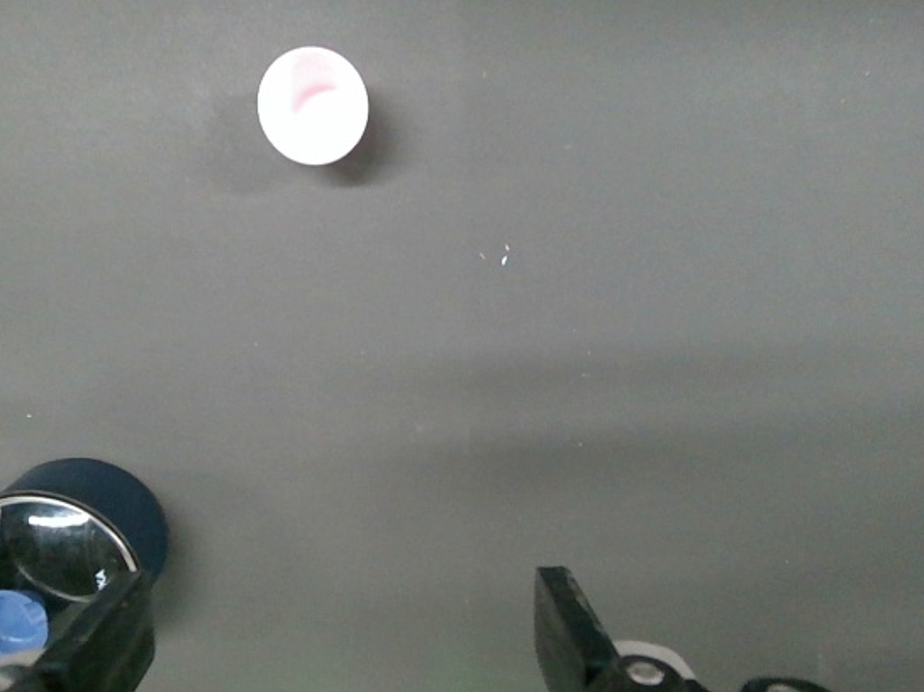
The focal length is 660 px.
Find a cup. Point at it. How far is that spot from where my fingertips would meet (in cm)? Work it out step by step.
Where the fingertips would meet: pixel (345, 612), depth ≈ 16.4 cm
Cup: pixel (312, 106), depth ≈ 51.6 cm
Forward = object depth − fingertip depth = 51.6 − 16.4 = 35.2 cm
Right of the fingertips ≈ -4.8 cm
Down from the fingertips ≈ -26.5 cm
Distance = √(forward² + right² + down²) = √(35.2² + (-4.8)² + (-26.5)²) = 44.3 cm
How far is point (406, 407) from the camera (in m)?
0.587
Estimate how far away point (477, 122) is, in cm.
52.8
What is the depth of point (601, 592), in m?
0.634
